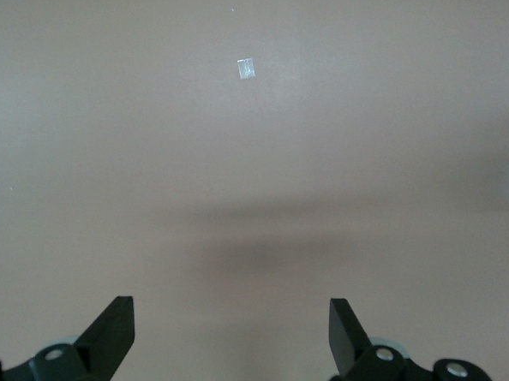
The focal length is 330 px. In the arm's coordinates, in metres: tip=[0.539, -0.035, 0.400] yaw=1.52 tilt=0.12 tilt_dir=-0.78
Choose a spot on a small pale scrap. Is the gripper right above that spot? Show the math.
Small pale scrap: pixel (246, 64)
Going straight down, the gripper lands at: (266, 173)
Error right in the image ≈ -0.030 m
Error up in the image ≈ 0.180 m
Image right, in the arm's axes = (cos(yaw), sin(yaw)) = (cos(1.52), sin(1.52)) = (0.051, 0.999)
Image up, in the arm's axes = (-sin(yaw), cos(yaw)) = (-0.999, 0.051)
Move = error right × image right + error up × image up = -0.030 × (0.051, 0.999) + 0.180 × (-0.999, 0.051) = (-0.181, -0.021) m
New position = tip + move = (0.539, -0.035) + (-0.181, -0.021) = (0.358, -0.056) m
Length of the move = √((-0.181)² + (-0.021)²) = 0.182 m
Lined up (within 0.02 m)? 0.182 ≥ 0.02, so no
